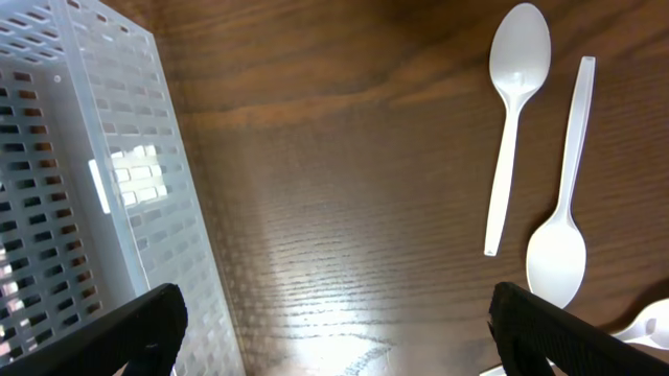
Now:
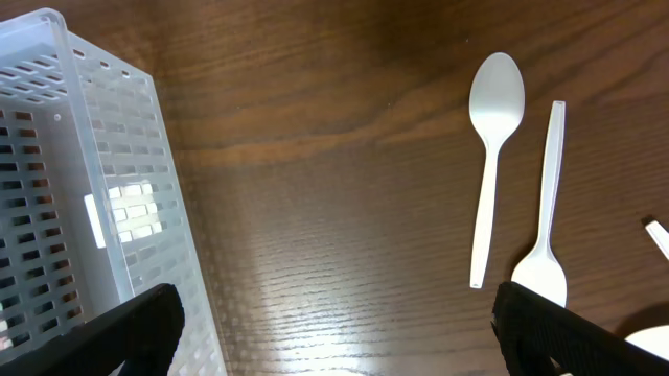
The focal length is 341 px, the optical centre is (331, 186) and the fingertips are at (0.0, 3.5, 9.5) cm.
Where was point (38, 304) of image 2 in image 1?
[47, 267]
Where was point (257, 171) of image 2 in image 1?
[264, 134]
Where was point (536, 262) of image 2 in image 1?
[555, 229]
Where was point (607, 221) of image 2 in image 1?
[634, 187]
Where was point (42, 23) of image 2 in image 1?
out of view
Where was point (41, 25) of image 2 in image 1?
out of view
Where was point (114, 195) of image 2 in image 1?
[116, 155]
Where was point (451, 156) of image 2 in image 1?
[468, 117]
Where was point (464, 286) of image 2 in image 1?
[478, 254]
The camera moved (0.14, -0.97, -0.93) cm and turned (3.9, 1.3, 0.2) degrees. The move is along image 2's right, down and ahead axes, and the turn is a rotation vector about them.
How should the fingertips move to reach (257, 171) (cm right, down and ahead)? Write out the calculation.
In image 1: (264, 134)
Lens distortion: small, but the parallax is too slight for a reliable depth
Depth by eye ≈ 26.3 cm
Right of the camera = (x - centre x) · depth / focal length = (257 - 331) · 26.3 / 341 = -5.7 cm
Down from the camera = (y - centre y) · depth / focal length = (171 - 186) · 26.3 / 341 = -1.2 cm
Offset = (right, down, depth) - fingertips = (-5.7, -1.2, 26.3) - (0.0, 3.5, 9.5) = (-5.7, -4.7, 16.8) cm
Between the fingers? no
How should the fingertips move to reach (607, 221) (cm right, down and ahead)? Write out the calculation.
In image 1: (634, 187)
Lens distortion: small
With the camera's turn undone = (634, 187) rotated by (-3.9, -1.3, -0.2) degrees = (621, 209)
Shift in x = 621 - 607 = 14 px
Pixels from centre = 621 - 331 = 290 px
Depth = (focal length · move right - pixels from centre · move ahead) / shift = (341 · 0.14 - 290 · (-0.93)) / 14 = (47.74 - (-269.7)) / 14 = 317.44 / 14 = 22.7 cm
Right of the camera ≈ 18.7 cm
Down from the camera ≈ 2.4 cm
Offset = (right, down, depth) - fingertips = (18.7, 2.4, 22.7) - (0.0, 3.5, 9.5) = (18.7, -1.1, 13.2) cm
Between the fingers? no
